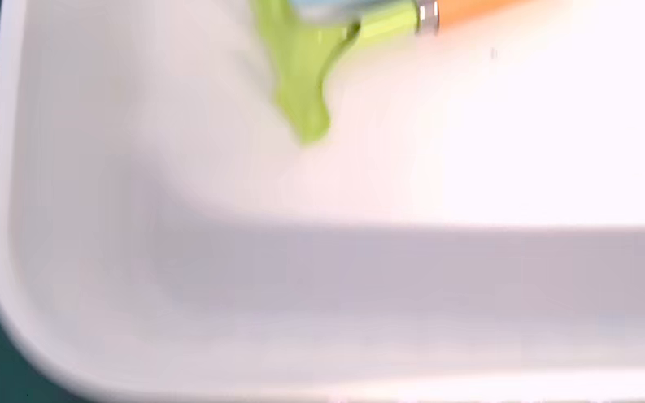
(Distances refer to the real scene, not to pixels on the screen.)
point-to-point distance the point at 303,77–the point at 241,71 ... 1 inch
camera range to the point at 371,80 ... 10 inches
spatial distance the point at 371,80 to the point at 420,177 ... 2 inches
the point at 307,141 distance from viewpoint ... 10 inches
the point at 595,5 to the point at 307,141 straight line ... 6 inches
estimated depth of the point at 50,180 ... 8 inches
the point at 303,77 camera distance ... 10 inches
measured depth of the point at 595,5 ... 10 inches
